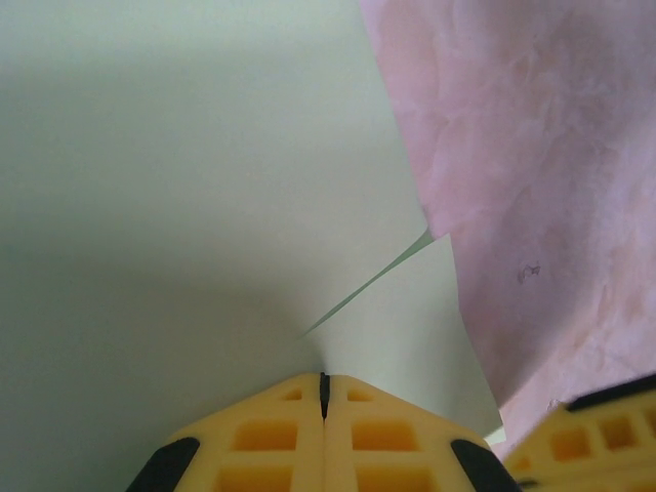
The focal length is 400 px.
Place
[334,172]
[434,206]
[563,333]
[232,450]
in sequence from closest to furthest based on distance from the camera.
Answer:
[232,450] → [334,172] → [434,206] → [563,333]

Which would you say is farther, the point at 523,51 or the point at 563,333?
the point at 563,333

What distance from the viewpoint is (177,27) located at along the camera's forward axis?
67 millimetres

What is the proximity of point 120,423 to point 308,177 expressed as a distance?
59 millimetres

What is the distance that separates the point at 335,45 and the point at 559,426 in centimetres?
11.7

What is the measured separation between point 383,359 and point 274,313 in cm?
3.7

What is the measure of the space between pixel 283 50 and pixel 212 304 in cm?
5.1

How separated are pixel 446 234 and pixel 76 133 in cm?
9.2

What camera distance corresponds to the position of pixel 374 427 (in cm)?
7.1

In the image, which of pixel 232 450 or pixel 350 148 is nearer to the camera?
pixel 232 450

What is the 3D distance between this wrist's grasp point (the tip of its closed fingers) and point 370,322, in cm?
2.1

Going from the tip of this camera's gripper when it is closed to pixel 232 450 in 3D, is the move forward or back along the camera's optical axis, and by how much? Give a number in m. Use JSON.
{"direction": "back", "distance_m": 0.032}

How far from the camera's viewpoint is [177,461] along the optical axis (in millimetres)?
57

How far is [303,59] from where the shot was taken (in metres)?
0.081

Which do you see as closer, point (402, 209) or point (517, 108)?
point (402, 209)

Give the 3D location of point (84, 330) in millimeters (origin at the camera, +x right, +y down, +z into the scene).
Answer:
(-39, 13, 66)

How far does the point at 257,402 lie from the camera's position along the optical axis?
0.077 m

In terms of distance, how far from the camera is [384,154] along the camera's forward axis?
9.7cm

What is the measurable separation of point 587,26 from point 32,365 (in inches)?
7.47

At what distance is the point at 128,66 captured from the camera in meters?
0.064

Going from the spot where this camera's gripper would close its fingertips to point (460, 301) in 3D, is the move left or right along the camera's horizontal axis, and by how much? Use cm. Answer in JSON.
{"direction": "right", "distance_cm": 4.2}

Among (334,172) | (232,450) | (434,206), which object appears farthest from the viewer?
(434,206)

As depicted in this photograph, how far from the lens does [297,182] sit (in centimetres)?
8.5

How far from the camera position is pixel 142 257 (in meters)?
0.069

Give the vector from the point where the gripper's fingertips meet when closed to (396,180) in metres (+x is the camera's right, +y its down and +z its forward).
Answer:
(0.018, -0.051, 0.007)

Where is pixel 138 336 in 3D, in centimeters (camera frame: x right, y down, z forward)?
(-3.2, 1.5, 7.1)

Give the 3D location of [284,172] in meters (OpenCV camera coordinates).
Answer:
(-0.008, -0.016, 0.083)
